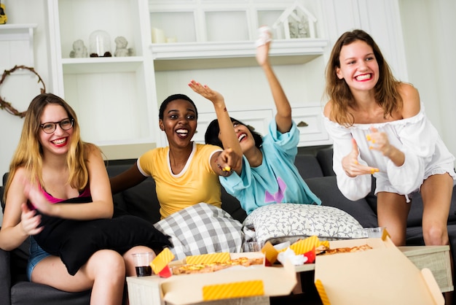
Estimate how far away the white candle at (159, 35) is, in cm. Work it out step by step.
Edge pixels: (157, 28), (157, 43)
True span ~ 9.4 cm
Span in pixels = 43 - 28 = 15 px
Focal length ~ 570 px
Distance = focal length * true span / span in pixels = 570 * 9.4 / 15 = 357.2 cm
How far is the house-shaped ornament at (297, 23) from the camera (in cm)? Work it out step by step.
Edge pixels: (271, 26), (315, 26)
True span ~ 28.6 cm
Span in pixels = 315 - 271 = 44 px
Distance = focal length * true span / span in pixels = 570 * 28.6 / 44 = 370.5 cm
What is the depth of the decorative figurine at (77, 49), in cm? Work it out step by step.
Edge pixels: (78, 39), (78, 58)
True span ~ 11.2 cm
Span in pixels = 58 - 39 = 19 px
Distance = focal length * true span / span in pixels = 570 * 11.2 / 19 = 336.0 cm
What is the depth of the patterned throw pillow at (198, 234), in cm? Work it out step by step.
Edge pixels: (160, 231), (239, 222)
True span ~ 28.9 cm
Span in pixels = sqrt((239 - 160)**2 + (231 - 222)**2) = 80 px
Distance = focal length * true span / span in pixels = 570 * 28.9 / 80 = 205.9 cm
